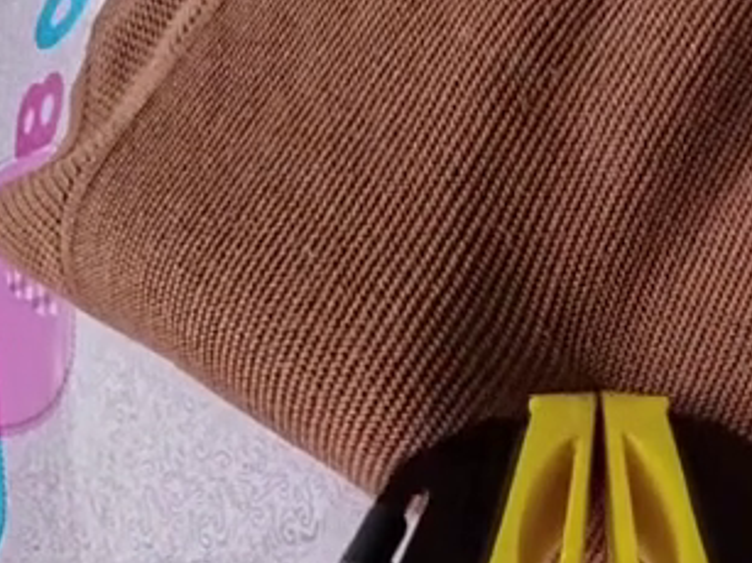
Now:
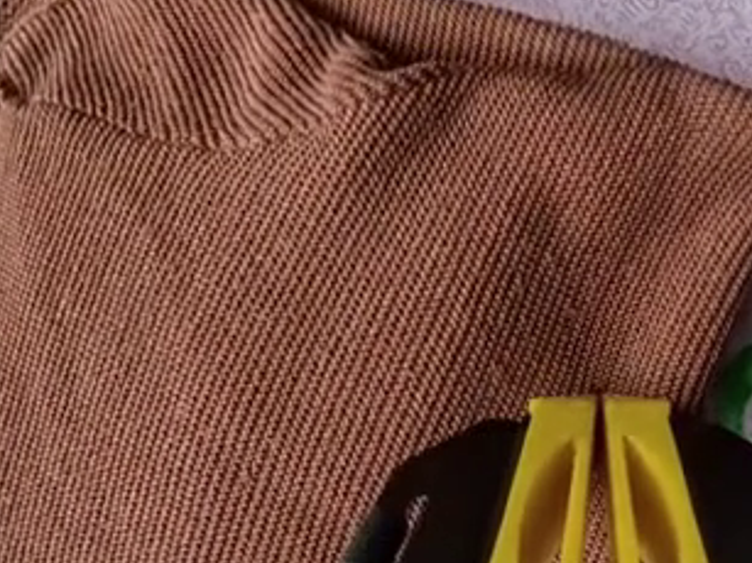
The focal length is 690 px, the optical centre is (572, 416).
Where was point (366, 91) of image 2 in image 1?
moved
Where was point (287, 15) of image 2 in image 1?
moved
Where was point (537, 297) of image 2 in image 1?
moved
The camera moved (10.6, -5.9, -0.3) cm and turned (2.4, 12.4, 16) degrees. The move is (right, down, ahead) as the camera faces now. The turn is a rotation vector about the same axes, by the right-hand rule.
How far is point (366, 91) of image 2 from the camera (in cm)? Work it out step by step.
Same point in image 1: it moved, so can't triangulate
Depth by eye ~ 15.2 cm
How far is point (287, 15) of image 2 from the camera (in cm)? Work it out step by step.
Same point in image 1: it moved, so can't triangulate
Depth by eye ~ 15.4 cm
